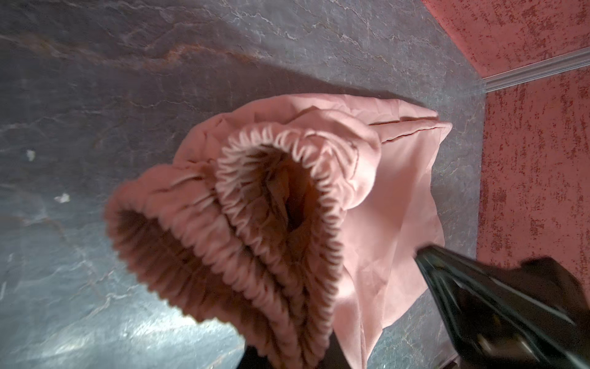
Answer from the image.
| viewer distance to the point at x=159, y=304 | 0.169 metres |
| viewer distance to the point at x=365, y=59 | 0.312 metres |
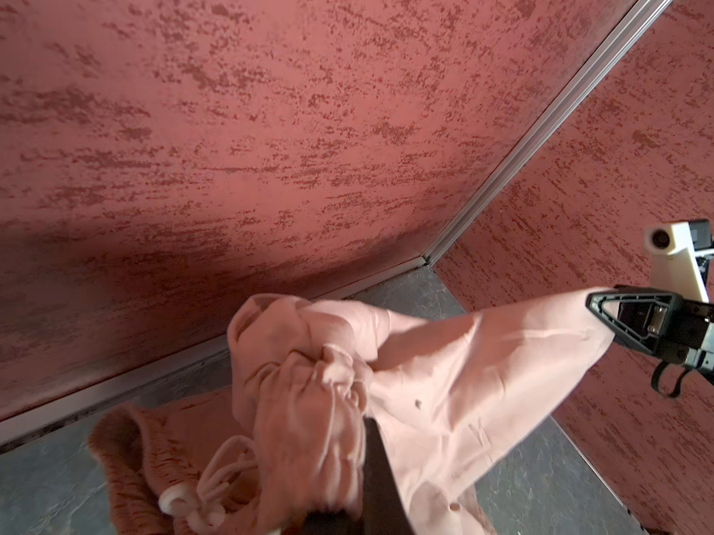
| viewer distance to the point at x=666, y=351 | 0.315 metres |
| viewer distance to the point at x=10, y=438 | 0.285 metres |
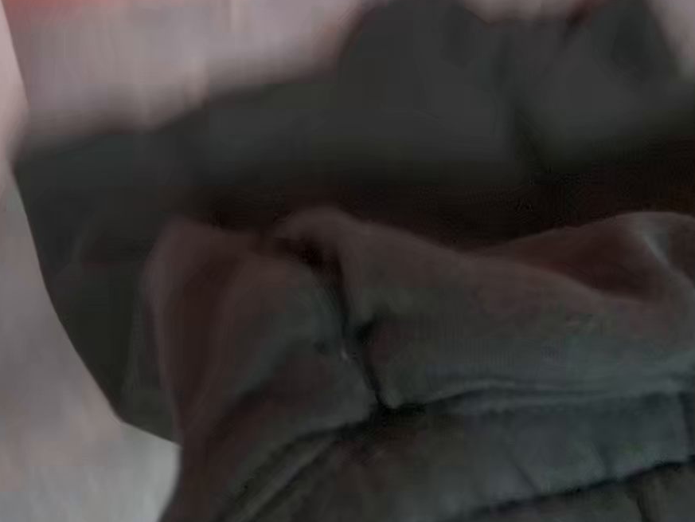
| viewer distance to the point at x=579, y=7 | 0.411 metres |
| viewer distance to the point at x=503, y=17 | 0.394 metres |
